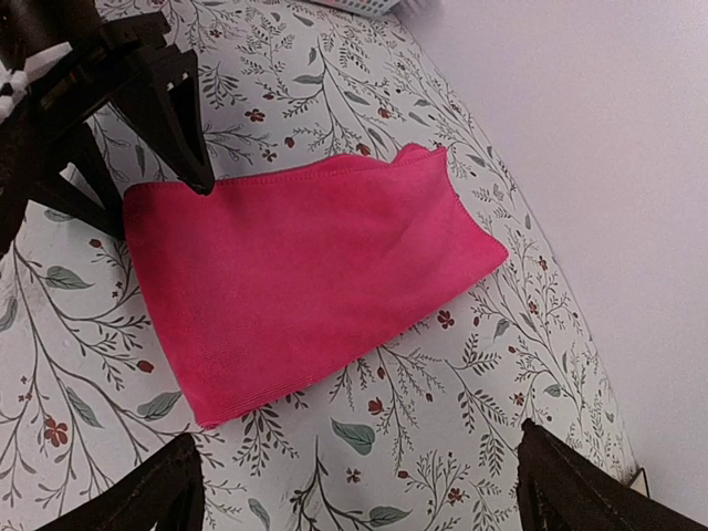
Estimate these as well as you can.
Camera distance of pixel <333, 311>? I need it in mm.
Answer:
238 mm
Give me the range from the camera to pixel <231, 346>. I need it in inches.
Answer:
7.7 in
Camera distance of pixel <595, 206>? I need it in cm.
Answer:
38.2 cm
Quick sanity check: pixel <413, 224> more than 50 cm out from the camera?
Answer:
No
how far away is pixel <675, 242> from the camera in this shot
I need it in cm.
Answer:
31.0 cm
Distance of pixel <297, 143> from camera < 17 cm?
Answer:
No
